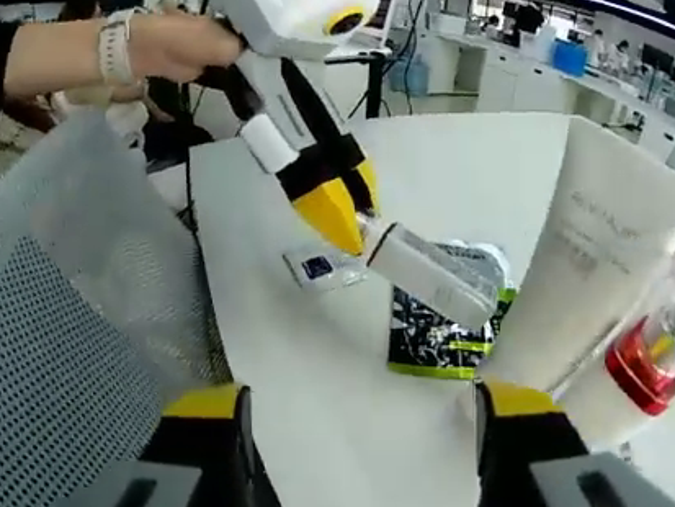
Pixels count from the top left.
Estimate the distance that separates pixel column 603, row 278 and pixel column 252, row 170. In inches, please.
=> Looks like 16.9 inches.
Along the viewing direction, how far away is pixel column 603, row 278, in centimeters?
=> It's roughly 10.0 centimeters from the lens.
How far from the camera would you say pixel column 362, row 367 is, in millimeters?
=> Maybe 232 millimeters.
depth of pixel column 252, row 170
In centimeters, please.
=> I'd estimate 45.0 centimeters.
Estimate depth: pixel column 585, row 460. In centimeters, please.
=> 4.9 centimeters from the camera.
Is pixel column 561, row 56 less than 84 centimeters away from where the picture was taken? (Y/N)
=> N
